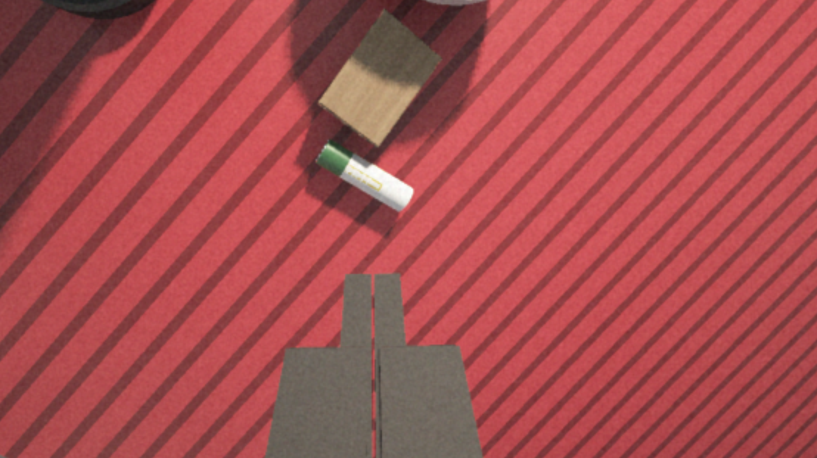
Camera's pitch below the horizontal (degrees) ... 70°
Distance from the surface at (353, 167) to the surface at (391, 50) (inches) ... 3 inches
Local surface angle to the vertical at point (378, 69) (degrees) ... 90°
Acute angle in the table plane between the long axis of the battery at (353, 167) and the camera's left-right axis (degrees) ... 33°
